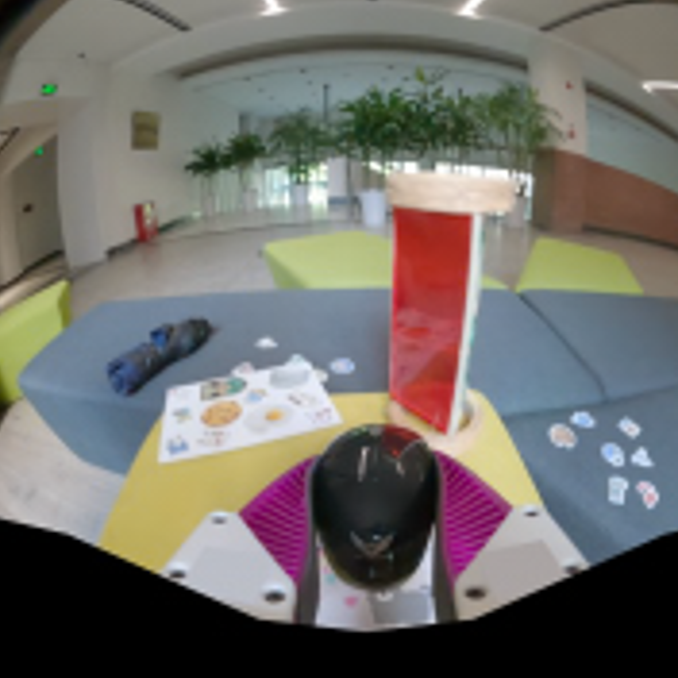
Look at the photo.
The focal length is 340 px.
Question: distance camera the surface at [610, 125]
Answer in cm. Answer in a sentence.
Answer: The surface at [610, 125] sits 383.9 cm from the camera.

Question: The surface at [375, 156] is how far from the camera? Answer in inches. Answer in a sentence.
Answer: In camera coordinates, the surface at [375, 156] has a depth of 140.0 in.

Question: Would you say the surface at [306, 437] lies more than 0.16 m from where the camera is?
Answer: yes

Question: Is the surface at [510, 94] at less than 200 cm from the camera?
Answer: no

